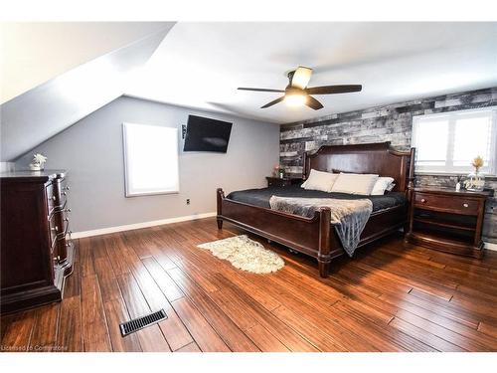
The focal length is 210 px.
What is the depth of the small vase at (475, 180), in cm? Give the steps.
Opposite edges: (463, 182), (485, 182)
Real size: about 29.6 cm
Size in pixels = 485 - 463 = 22 px
Distance = focal length * real size / size in pixels = 210 * 29.6 / 22 = 282.5 cm
